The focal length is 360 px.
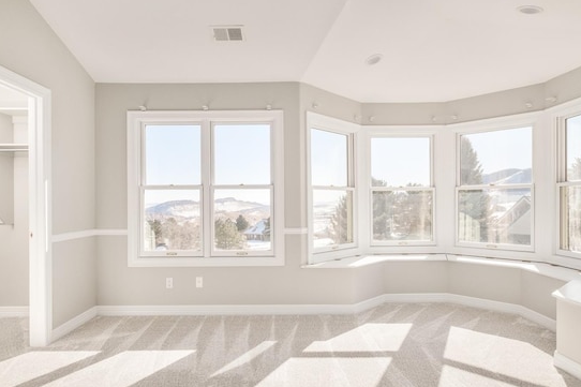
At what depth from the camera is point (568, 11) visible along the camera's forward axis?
9.10 ft

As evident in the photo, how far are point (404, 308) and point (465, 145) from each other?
2.20 metres

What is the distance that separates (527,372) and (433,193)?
97.8 inches

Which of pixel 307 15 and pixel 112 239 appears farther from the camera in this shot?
pixel 112 239

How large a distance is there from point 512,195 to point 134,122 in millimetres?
4430

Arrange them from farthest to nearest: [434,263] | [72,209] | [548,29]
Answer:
[434,263], [72,209], [548,29]

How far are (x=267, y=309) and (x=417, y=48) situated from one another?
311cm

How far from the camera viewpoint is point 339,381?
2.56 m

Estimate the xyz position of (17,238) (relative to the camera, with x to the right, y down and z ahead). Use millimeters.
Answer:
(-2973, 492, 3963)

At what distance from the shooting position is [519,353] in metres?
2.97

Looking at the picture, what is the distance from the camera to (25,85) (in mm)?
2964

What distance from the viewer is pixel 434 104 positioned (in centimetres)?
471

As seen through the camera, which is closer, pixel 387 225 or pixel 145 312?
pixel 145 312

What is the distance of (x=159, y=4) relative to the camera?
9.85 feet

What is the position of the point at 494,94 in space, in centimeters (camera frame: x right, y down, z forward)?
(243, -117, 435)

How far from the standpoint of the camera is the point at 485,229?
177 inches

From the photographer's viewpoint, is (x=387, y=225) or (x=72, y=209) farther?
(x=387, y=225)

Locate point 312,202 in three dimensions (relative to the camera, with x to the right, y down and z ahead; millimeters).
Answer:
(252, 100, 4179)

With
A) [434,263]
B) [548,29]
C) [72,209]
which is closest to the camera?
[548,29]

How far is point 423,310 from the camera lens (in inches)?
161

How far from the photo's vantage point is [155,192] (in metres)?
4.15

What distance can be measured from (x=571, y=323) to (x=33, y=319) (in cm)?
435

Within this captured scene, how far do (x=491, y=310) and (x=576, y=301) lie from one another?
1.62 meters
